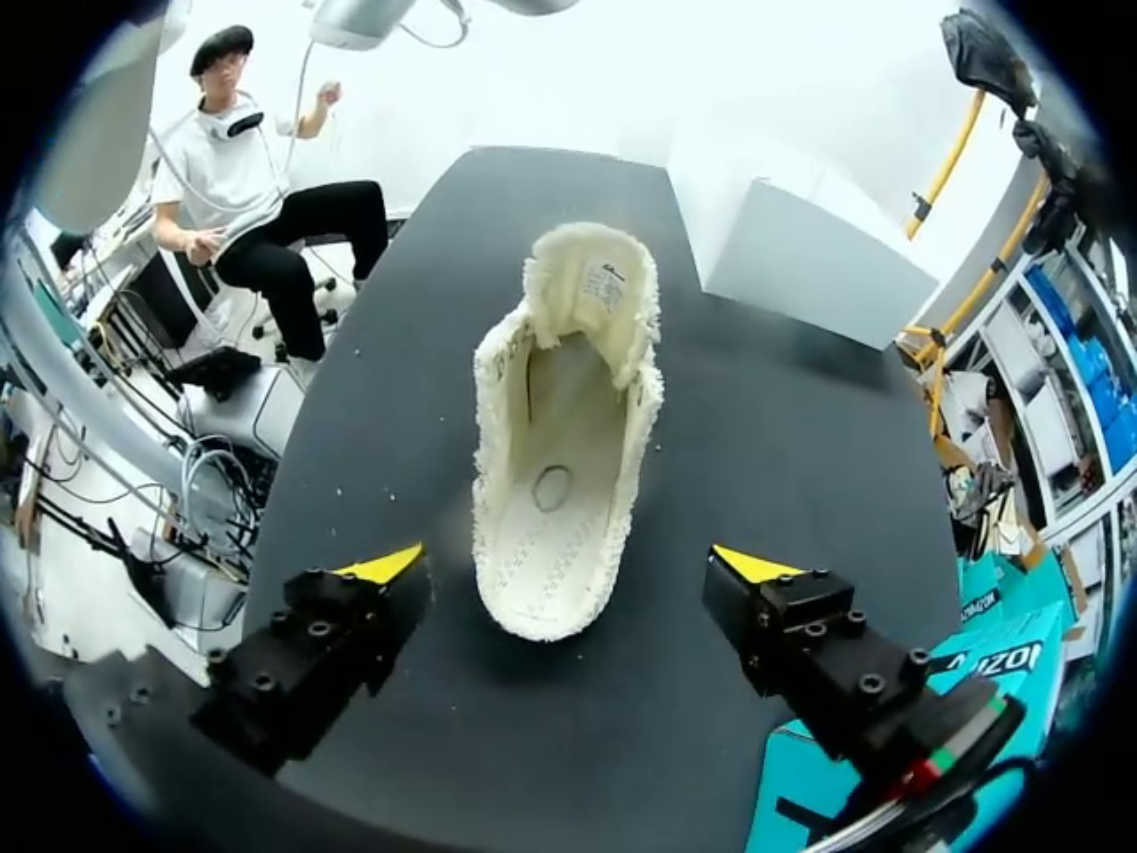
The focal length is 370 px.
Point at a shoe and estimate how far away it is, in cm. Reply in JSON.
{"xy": [560, 445], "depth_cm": 23.1}
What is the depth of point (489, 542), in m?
0.165
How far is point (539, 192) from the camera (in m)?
0.436
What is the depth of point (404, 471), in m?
0.230
